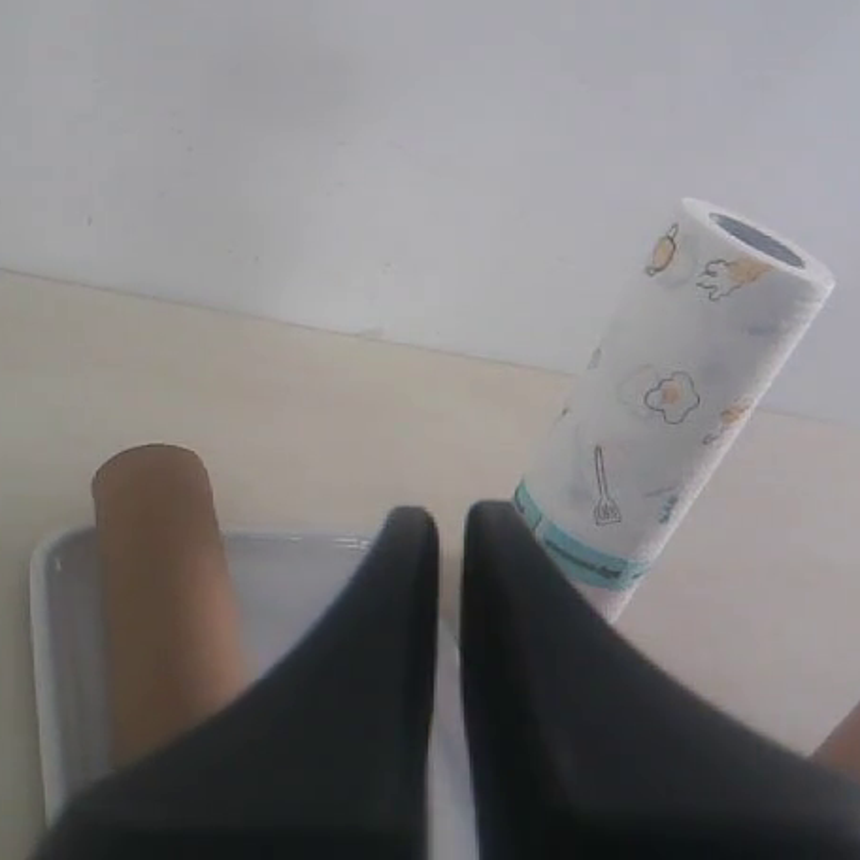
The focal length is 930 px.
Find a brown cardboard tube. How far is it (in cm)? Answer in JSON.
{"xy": [176, 662], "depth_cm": 34.3}
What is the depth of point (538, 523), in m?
0.468
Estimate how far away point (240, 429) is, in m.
0.557
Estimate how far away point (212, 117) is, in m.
0.578
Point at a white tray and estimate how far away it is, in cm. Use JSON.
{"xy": [289, 578], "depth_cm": 46.3}
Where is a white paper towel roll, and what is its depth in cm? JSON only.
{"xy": [725, 298], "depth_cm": 40.5}
